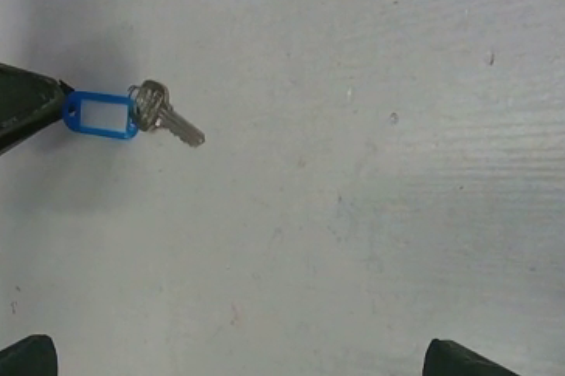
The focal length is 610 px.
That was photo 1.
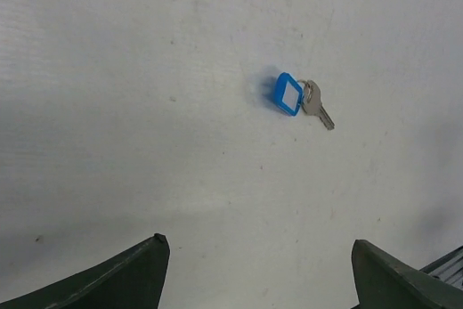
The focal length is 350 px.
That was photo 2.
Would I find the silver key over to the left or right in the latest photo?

Right

